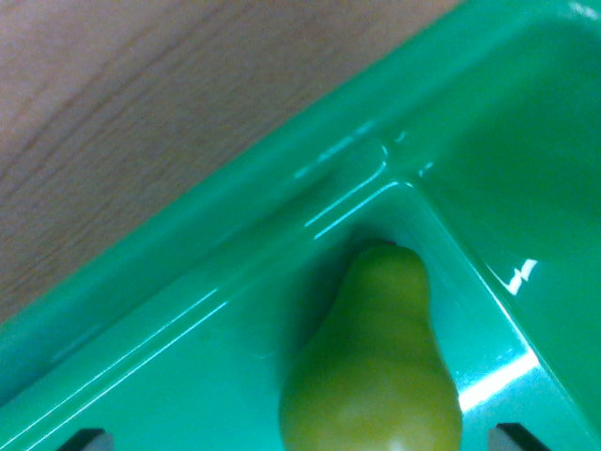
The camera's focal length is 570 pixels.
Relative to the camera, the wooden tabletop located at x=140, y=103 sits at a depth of 23.3 centimetres.
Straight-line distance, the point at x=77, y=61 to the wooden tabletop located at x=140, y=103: 2.9 centimetres.
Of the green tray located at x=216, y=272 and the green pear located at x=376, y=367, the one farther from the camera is the green tray.
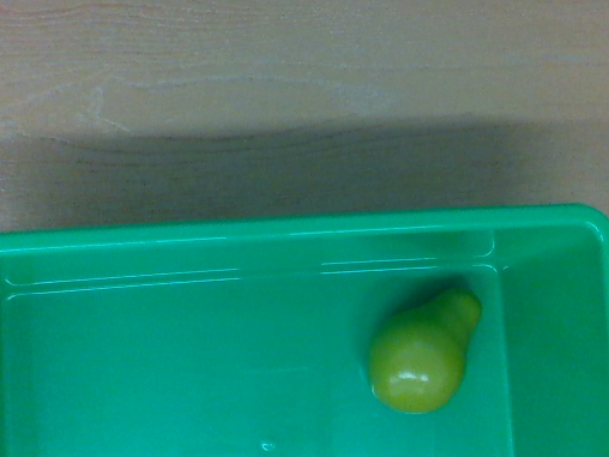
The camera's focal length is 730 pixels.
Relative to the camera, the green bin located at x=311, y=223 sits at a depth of 39.0 centimetres.
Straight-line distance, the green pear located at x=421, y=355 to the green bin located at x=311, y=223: 12.5 centimetres.
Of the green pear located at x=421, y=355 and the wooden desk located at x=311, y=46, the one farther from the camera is the wooden desk.
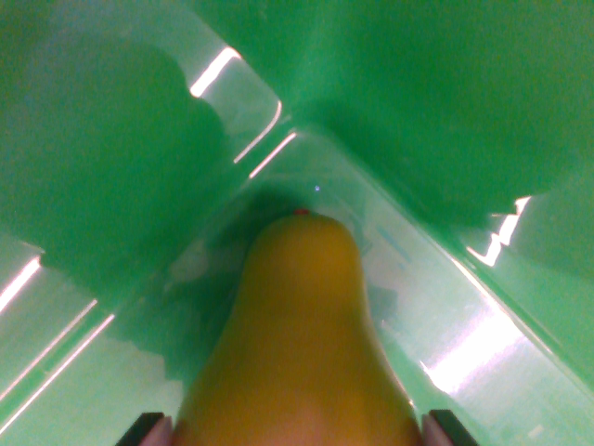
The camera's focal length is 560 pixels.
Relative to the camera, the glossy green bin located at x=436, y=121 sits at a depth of 17.1 centimetres.
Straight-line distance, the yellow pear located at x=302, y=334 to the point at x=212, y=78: 8.3 centimetres.
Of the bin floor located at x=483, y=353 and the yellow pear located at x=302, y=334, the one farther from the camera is the bin floor.
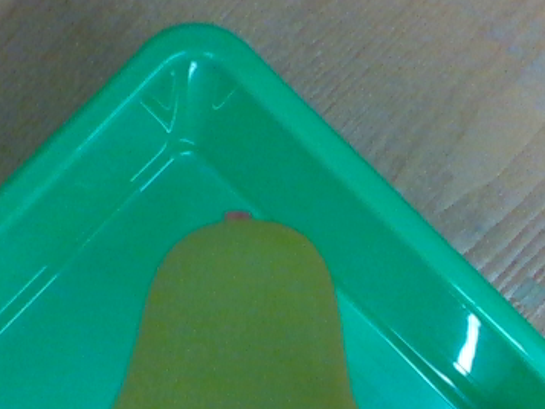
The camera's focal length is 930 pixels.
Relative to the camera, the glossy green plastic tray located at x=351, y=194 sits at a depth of 32.8 centimetres.
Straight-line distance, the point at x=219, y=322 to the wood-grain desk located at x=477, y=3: 36.0 centimetres.
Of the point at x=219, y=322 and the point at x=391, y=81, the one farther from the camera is the point at x=391, y=81.
